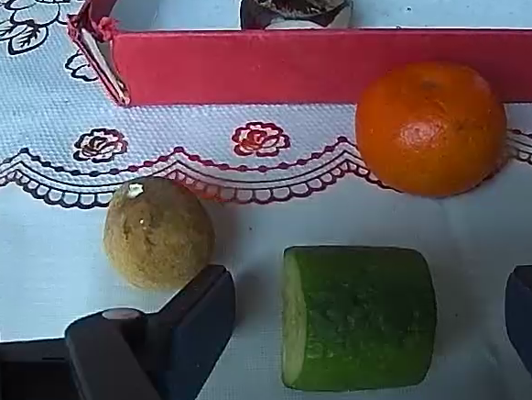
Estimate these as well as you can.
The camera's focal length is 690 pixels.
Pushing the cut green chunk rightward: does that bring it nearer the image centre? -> no
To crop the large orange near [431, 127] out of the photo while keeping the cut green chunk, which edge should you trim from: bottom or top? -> top
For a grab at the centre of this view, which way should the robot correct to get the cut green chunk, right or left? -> right
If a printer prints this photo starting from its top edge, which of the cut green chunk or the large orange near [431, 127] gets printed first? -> the large orange
